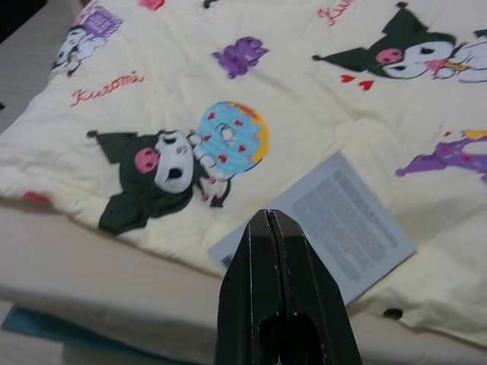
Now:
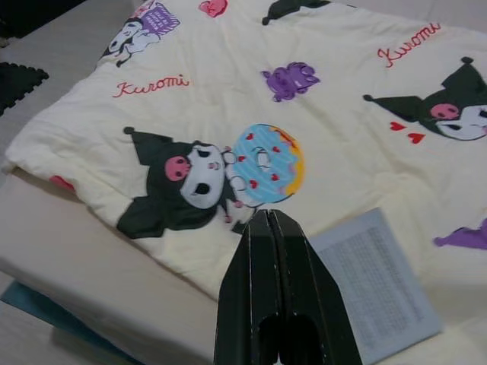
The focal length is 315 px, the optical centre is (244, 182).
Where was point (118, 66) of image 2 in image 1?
[69, 75]
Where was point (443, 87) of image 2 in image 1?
[384, 34]
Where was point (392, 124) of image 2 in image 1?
[342, 77]
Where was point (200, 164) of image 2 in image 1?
[168, 151]
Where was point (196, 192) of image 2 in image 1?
[169, 178]
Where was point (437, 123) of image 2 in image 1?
[384, 68]
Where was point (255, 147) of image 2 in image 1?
[218, 124]
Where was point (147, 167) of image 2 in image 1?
[117, 165]
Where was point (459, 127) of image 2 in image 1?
[404, 67]
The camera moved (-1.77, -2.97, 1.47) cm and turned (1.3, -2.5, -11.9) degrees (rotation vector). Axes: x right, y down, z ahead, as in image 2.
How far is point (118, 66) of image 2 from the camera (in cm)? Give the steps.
Same point in image 1: (69, 75)
Lens distortion: small
Corrected for the turn = (69, 75) rotated by (-1.3, 2.5, 11.9) degrees = (112, 54)
Shift in y = 54 - 66 = -12 px
Pixels from centre = 54 - 182 = -128 px
Depth = (focal length * move down - pixels from centre * move ahead) / shift = (315 * (-2.97) - (-128) * 1.47) / (-12) = (-935.55 - (-188.16)) / (-12) = -747.39 / (-12) = 62.3 cm
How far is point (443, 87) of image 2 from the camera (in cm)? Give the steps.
Same point in image 1: (384, 34)
Lens distortion: small
Corrected for the turn = (384, 34) rotated by (-1.3, 2.5, 11.9) degrees = (427, 73)
Shift in x = 427 - 443 = -16 px
Pixels from centre = 427 - 244 = 183 px
Depth = (focal length * move right - pixels from centre * move ahead) / shift = (315 * (-1.77) - 183 * 1.47) / (-16) = (-557.55 - 269.01) / (-16) = -826.56 / (-16) = 51.7 cm
